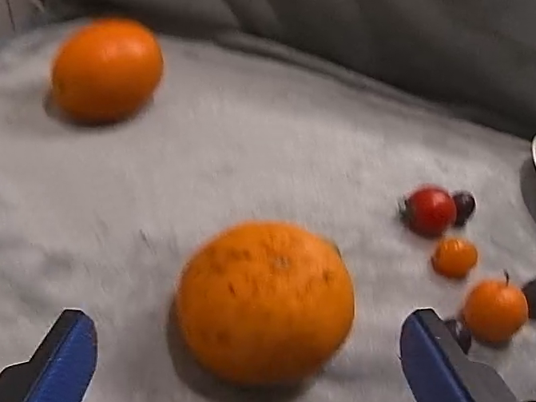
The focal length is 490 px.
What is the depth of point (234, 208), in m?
0.277
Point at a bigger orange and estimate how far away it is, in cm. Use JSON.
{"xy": [105, 74], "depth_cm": 28.2}
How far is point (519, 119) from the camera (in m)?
0.439
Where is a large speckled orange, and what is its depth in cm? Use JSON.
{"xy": [265, 302], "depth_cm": 17.4}
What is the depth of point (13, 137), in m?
0.276
